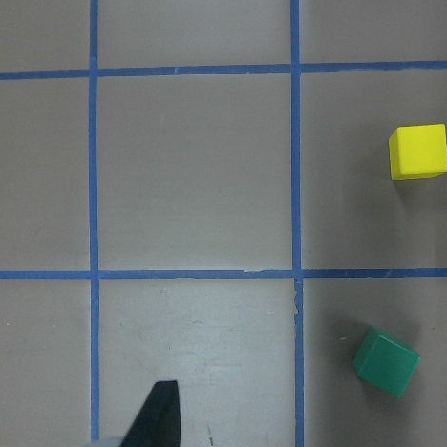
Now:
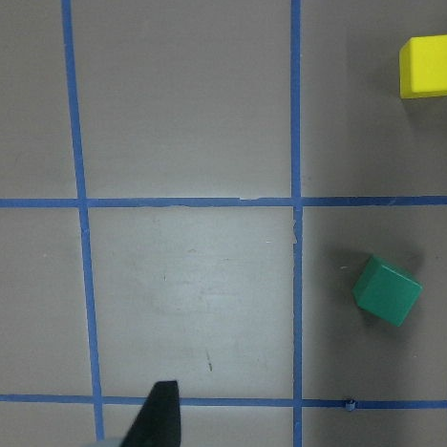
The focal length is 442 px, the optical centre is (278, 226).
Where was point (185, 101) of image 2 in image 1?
[195, 182]
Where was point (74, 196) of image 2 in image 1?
[87, 268]
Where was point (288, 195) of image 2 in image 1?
[289, 267]
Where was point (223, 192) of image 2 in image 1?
[227, 265]
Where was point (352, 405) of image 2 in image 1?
out of view
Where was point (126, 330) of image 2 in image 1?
[128, 403]
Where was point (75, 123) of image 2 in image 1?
[93, 201]
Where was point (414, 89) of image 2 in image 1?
[402, 171]
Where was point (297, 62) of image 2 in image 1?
[297, 148]
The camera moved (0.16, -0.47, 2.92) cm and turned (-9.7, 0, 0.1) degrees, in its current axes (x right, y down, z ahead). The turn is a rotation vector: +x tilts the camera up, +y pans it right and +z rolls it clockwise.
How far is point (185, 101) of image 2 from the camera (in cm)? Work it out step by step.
Same point in image 1: (195, 182)
Lens distortion: small
With the camera's turn undone = (195, 182) rotated by (9.7, 0, -0.1) degrees = (192, 105)
Shift in x = 192 − 185 = 7 px, too small to triangulate
Depth ≈ 47.2 cm
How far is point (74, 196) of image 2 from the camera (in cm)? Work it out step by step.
Same point in image 1: (87, 268)
Lens distortion: small
With the camera's turn undone = (87, 268) rotated by (9.7, 0, -0.1) degrees = (87, 193)
Shift in x = 87 − 74 = 13 px
Pixels from centre = 87 − 278 = -191 px
Depth = (focal length × move right − pixels from centre × move ahead) ÷ shift = (442 × 0.16 − (-191) × 2.92) ÷ 13 = (70.72 − (-557.72)) ÷ 13 = 628.44 ÷ 13 = 48.3 cm
